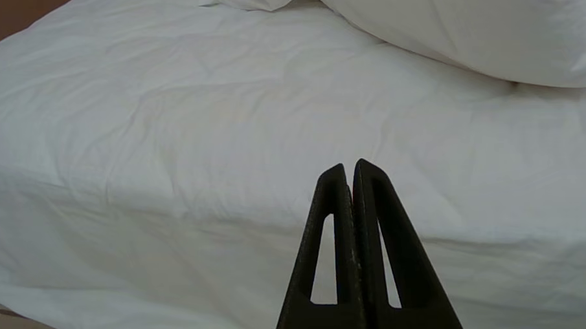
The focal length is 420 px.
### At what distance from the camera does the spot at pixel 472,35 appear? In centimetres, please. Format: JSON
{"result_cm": 42.1}

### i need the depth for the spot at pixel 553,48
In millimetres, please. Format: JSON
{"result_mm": 386}

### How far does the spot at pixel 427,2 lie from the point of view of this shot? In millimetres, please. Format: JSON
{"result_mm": 454}

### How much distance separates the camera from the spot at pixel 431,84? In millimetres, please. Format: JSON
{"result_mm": 507}

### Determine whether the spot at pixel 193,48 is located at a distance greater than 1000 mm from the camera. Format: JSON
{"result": false}

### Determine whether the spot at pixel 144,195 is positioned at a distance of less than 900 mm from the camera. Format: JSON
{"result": true}

